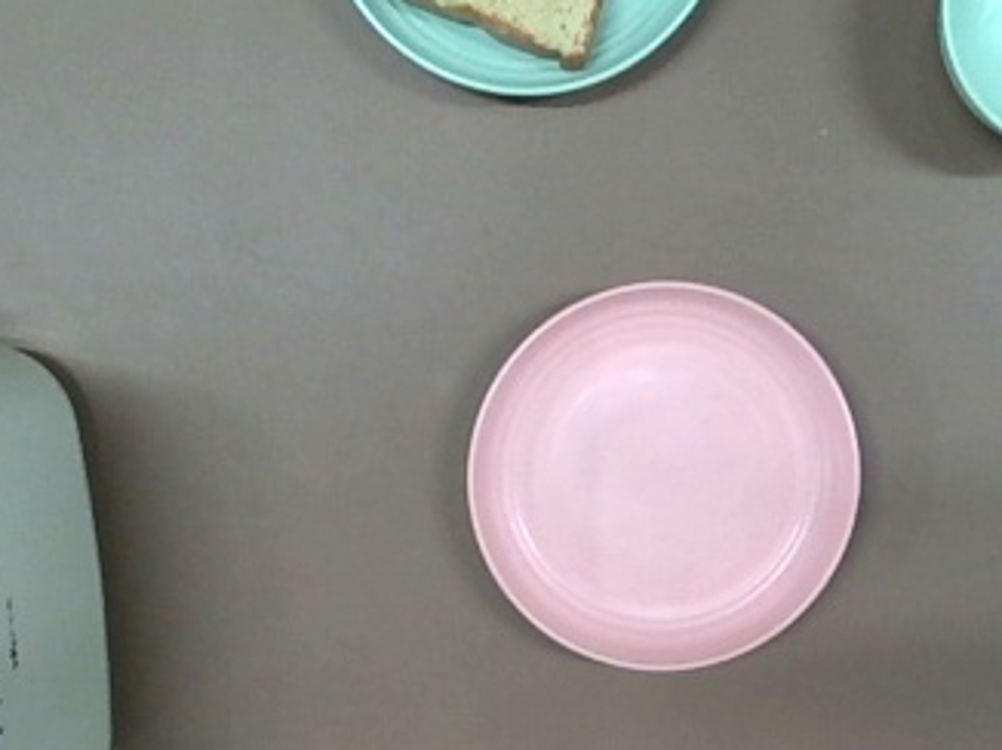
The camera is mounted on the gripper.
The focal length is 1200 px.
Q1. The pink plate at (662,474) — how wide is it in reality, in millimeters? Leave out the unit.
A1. 202

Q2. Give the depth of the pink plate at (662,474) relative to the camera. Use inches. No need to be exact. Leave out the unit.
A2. 25

